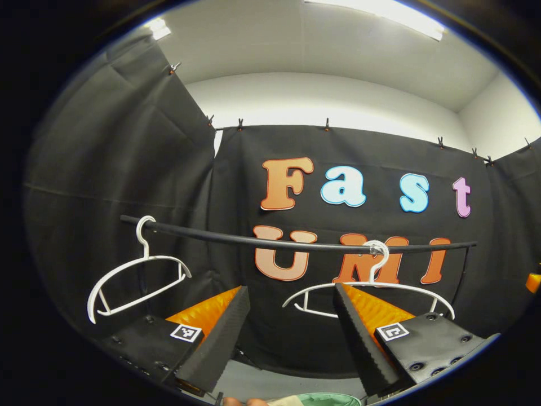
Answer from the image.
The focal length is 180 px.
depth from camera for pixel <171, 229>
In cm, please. 29.7 cm
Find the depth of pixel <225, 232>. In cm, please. 109.2 cm
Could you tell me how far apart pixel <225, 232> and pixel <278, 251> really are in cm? 35.5 cm
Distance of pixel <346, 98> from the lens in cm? 149.9 cm
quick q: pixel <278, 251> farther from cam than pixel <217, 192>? no
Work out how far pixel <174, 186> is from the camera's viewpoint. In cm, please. 81.1 cm
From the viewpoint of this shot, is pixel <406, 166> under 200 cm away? yes
